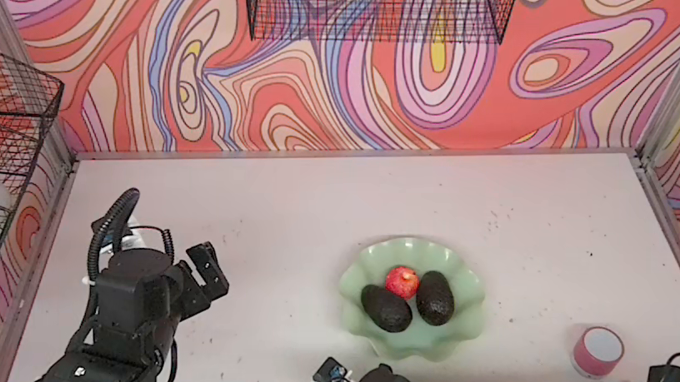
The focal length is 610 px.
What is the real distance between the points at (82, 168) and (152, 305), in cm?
76.0
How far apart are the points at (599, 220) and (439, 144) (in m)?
0.344
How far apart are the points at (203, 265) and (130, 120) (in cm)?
61.7
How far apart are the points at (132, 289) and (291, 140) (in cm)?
74.9
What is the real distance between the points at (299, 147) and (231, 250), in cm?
28.7
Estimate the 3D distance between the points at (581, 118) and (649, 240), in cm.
27.9
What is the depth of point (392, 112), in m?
1.215
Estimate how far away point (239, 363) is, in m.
0.947
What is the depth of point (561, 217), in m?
1.142
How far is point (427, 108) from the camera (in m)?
1.206
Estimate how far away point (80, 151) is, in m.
1.267
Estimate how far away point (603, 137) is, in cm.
128.0
